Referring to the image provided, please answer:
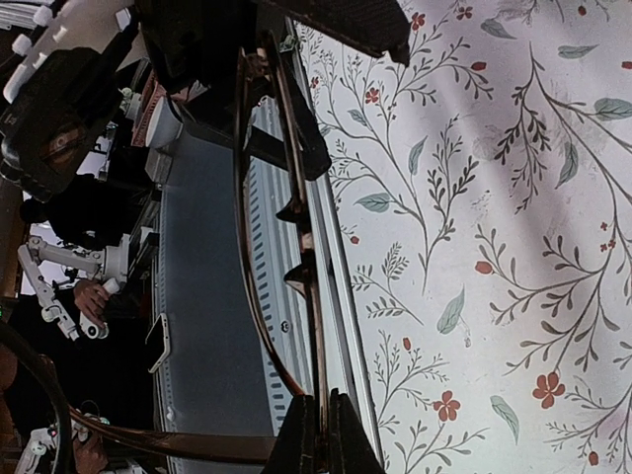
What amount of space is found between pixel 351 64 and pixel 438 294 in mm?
221

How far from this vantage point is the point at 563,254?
0.14 metres

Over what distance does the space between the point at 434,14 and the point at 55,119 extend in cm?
26.6

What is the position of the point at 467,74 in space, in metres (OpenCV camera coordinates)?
(0.101, -0.108, 0.195)

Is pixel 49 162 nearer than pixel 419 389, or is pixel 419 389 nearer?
pixel 49 162

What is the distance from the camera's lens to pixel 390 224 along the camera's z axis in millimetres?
231

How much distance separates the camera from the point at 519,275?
158 millimetres

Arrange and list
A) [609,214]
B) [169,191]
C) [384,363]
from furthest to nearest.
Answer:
1. [169,191]
2. [384,363]
3. [609,214]

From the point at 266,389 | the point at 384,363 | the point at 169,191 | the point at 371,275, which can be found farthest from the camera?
the point at 169,191

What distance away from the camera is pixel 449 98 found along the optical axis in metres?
0.20

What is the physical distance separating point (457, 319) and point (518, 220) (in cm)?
6.7

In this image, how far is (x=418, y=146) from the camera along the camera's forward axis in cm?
22.1

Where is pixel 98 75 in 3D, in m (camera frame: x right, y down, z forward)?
(-0.084, -0.061, 0.100)

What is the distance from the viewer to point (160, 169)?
0.70 meters

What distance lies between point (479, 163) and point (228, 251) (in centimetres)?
31.0

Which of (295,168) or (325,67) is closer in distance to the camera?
(295,168)

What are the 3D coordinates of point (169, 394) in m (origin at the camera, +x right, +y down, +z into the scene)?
(-0.275, 0.296, 0.537)

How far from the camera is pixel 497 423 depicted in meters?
0.15

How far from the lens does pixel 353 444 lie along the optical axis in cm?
6.5

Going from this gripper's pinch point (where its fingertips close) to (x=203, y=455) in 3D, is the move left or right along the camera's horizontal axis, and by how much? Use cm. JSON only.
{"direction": "left", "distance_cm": 4.0}

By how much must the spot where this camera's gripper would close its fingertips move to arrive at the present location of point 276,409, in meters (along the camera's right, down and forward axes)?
(-0.040, 0.114, 0.198)

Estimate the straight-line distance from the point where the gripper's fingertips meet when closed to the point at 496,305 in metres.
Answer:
0.12

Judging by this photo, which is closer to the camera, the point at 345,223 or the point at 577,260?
the point at 577,260

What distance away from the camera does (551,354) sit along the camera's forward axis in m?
0.14

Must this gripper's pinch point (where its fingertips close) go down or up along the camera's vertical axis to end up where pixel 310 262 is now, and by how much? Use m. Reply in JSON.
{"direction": "up", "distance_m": 0.045}

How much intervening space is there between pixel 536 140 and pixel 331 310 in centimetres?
19.0

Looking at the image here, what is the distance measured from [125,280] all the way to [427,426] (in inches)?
35.43
